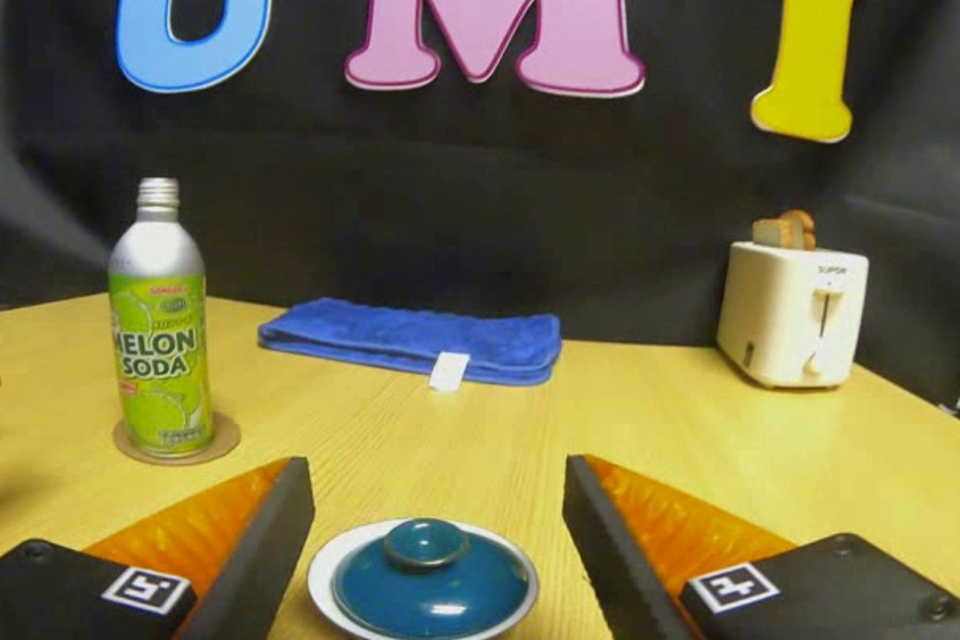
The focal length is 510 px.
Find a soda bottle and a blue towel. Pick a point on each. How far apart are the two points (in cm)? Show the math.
Soda bottle: at (161, 326), depth ≈ 27.5 cm
Blue towel: at (410, 339), depth ≈ 61.9 cm
Offset in the image plane ≈ 15.3 cm
Depth offset = 61.9 - 27.5 = 34.4 cm
Total distance = √(offset in the image plane² + depth offset²) = √(15.3² + 34.4²) = 37.6 cm
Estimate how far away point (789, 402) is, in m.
0.424
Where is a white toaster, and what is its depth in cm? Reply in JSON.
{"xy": [794, 313], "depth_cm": 44.7}
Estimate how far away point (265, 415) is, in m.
0.397
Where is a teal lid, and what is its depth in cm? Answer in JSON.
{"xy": [429, 583], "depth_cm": 12.9}
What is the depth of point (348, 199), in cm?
70.3
